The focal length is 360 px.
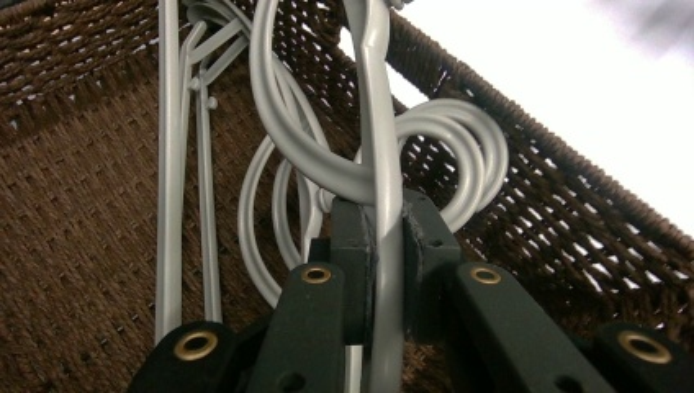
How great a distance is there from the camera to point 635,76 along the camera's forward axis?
14.80 inches

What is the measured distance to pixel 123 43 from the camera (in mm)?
279

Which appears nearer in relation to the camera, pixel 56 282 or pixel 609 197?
pixel 609 197

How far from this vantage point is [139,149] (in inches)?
10.26

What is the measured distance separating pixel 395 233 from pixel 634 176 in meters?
0.336

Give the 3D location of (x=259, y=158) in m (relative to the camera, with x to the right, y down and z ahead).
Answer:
(-0.060, -0.027, 0.243)

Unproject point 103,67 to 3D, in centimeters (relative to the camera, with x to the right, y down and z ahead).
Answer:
(-19.4, -10.3, 28.1)

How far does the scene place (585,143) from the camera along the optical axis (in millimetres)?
327

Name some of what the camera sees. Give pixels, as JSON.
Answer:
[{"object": "white plastic hanger", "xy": [380, 154]}]

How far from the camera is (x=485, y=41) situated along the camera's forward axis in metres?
0.371

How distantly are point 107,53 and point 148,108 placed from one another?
0.179ft

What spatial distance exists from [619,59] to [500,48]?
139 mm

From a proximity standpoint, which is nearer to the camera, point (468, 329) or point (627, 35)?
point (468, 329)

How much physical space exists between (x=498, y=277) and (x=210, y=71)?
0.916 ft

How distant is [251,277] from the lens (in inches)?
8.70

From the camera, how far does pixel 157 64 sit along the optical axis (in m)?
0.293

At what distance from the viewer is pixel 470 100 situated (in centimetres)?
18.5

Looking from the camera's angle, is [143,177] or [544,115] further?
[544,115]
